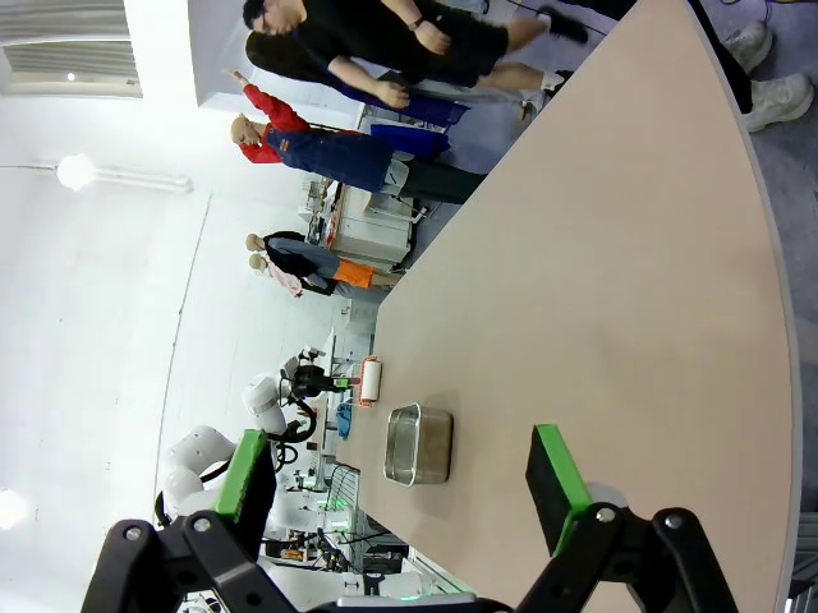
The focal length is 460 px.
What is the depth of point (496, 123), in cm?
255.8
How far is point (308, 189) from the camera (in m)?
4.549
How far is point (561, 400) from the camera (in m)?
0.430
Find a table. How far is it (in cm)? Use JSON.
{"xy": [601, 256], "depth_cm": 40.5}
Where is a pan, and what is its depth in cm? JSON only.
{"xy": [419, 446], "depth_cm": 63.7}
